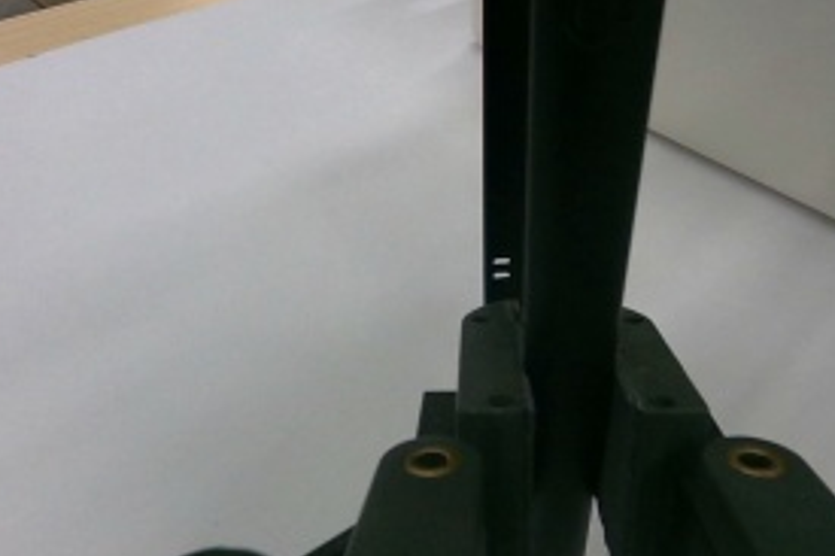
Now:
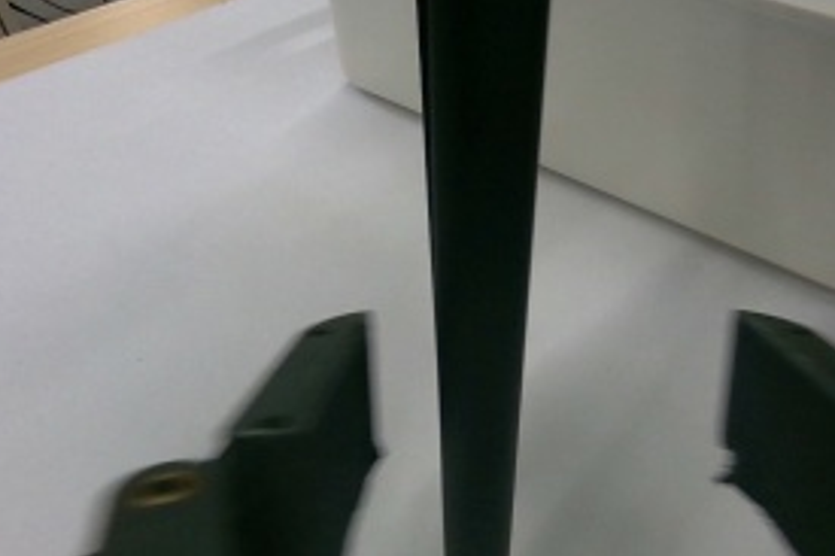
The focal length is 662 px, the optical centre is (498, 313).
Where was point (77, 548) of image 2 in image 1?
[258, 412]
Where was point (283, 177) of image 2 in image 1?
[418, 123]
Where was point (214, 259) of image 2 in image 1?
[360, 188]
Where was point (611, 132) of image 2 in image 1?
[734, 103]
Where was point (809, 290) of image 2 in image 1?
out of view
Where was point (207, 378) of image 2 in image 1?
[361, 287]
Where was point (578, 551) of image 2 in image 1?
hidden
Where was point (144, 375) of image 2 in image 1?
[305, 279]
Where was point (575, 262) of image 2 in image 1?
[688, 222]
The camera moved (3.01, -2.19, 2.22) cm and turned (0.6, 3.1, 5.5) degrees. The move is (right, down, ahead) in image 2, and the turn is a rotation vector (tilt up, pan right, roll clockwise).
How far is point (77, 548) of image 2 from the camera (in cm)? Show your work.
Same point in image 1: (258, 412)
Lens distortion: small
With the camera's turn undone = (258, 412) rotated by (-0.6, -3.1, -5.5) degrees = (227, 446)
Shift in x = 227 - 77 = 150 px
Pixels from centre = 227 - 498 = -271 px
Depth = (focal length * move right - pixels from centre * move ahead) / shift = (662 * 3.01 - (-271) * 2.22) / 150 = (1992.62 - (-601.62)) / 150 = 2594.24 / 150 = 17.3 cm
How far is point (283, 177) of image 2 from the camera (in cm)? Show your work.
Same point in image 1: (418, 123)
Lens distortion: small
With the camera's turn undone = (418, 123) rotated by (-0.6, -3.1, -5.5) degrees = (364, 139)
Shift in x = 364 - 283 = 81 px
Pixels from centre = 364 - 498 = -134 px
Depth = (focal length * move right - pixels from centre * move ahead) / shift = (662 * 3.01 - (-134) * 2.22) / 81 = (1992.62 - (-297.48)) / 81 = 2290.1 / 81 = 28.3 cm
